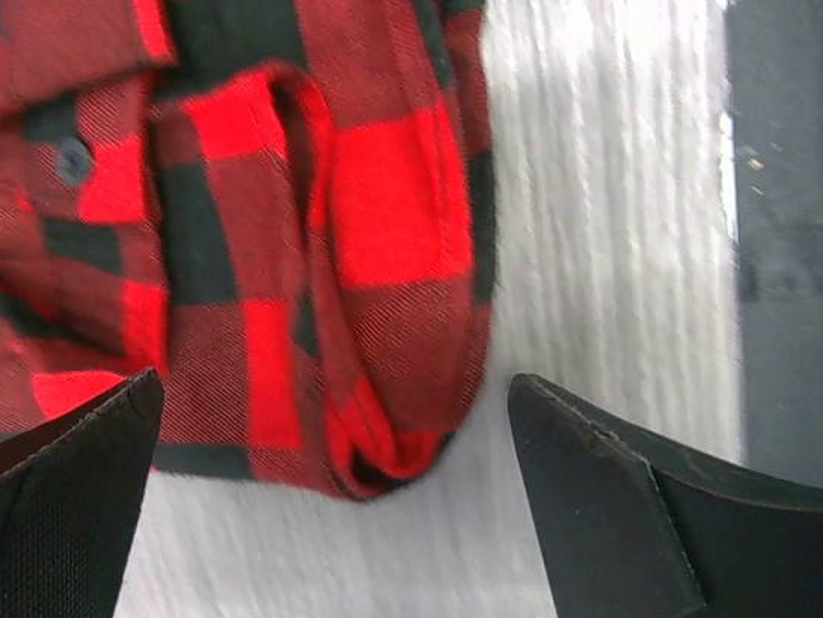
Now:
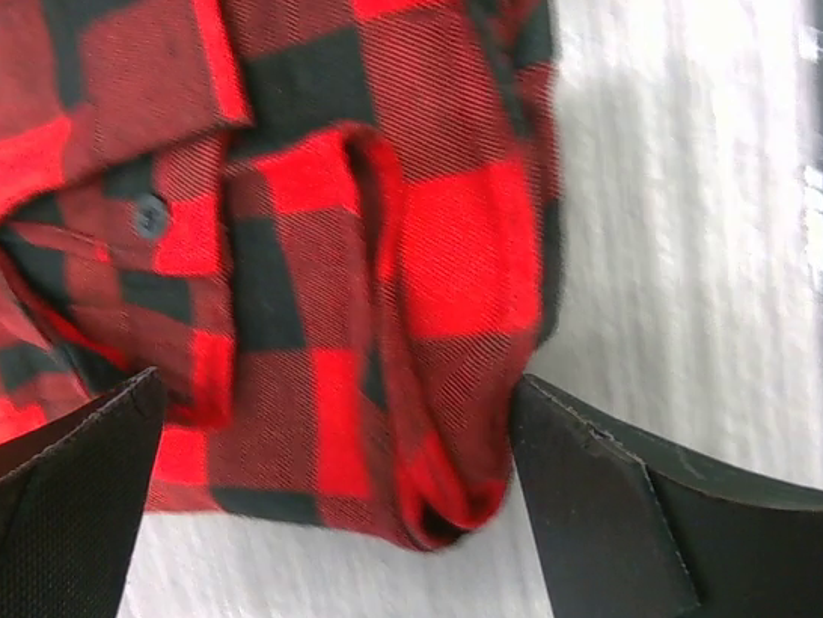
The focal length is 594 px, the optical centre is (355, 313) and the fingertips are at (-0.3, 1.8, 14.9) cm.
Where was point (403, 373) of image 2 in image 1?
[336, 322]
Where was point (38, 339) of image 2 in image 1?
out of view
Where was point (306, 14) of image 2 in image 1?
out of view
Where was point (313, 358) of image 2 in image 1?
[245, 309]
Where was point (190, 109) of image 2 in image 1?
[111, 44]
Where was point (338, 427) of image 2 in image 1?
[270, 378]
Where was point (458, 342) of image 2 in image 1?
[392, 291]
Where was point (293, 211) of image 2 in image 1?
[221, 157]
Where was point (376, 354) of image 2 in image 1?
[308, 304]
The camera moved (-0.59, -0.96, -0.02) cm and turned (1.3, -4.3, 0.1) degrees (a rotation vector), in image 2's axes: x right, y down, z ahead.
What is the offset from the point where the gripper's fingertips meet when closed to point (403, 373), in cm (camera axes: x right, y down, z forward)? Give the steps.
In image 1: (336, 322)
Lens distortion: small
With the camera's turn undone = (336, 322) rotated by (-1.3, 4.3, -0.1) degrees = (381, 335)
Disparity in y = 335 − 373 = -38 px
Pixels from centre = 335 − 313 = 22 px
Depth = (focal length × move down − pixels from centre × move ahead) ÷ disparity = (594 × (-0.96) − 22 × (-0.02)) ÷ (-38) = (-570.24 − (-0.44)) ÷ (-38) = -569.8 ÷ (-38) = 15.0 cm
Right of the camera = (x − centre x) × depth ÷ focal length = (403 − 355) × 15.0 ÷ 594 = 1.2 cm
Down from the camera = (y − centre y) × depth ÷ focal length = (373 − 313) × 15.0 ÷ 594 = 1.5 cm
From the fingertips = (right, down, depth) − fingertips = (1.2, 1.5, 15.0) − (-0.3, 1.8, 14.9) = (1.5, -0.3, 0.1) cm
If I closed now, would that point be between the fingertips? yes
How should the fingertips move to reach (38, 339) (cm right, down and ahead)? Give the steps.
In image 1: out of view, so can't triangulate
Depth ≈ 17.6 cm
Right of the camera = (x − centre x) × depth ÷ focal length = (38 − 355) × 17.6 ÷ 594 = -9.4 cm
Down from the camera = (y − centre y) × depth ÷ focal length = (339 − 313) × 17.6 ÷ 594 = 0.8 cm
From the fingertips = (right, down, depth) − fingertips = (-9.4, 0.8, 17.6) − (-0.3, 1.8, 14.9) = (-9.1, -1.0, 2.7) cm
If I closed now, would that point be between the fingertips? no
